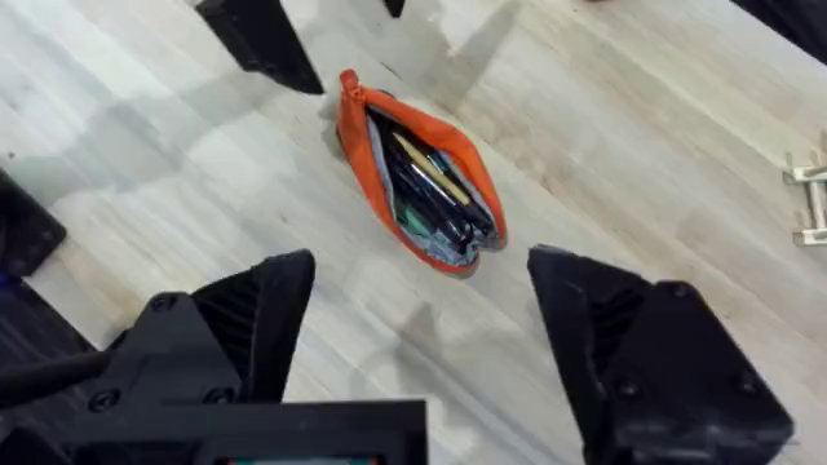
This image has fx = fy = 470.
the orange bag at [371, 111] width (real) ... 4.8 inches
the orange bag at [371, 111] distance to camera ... 18.0 inches
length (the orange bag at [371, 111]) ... 8.5 inches
